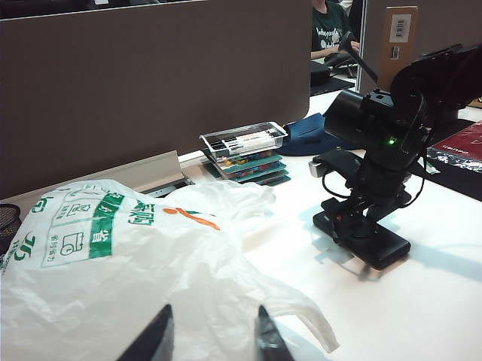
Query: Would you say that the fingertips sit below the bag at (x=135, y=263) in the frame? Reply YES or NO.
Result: YES
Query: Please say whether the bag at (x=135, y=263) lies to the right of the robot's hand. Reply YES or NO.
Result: NO
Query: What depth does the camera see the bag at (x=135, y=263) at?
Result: 33.4 cm
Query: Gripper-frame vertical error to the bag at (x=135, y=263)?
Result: down by 15.3 cm
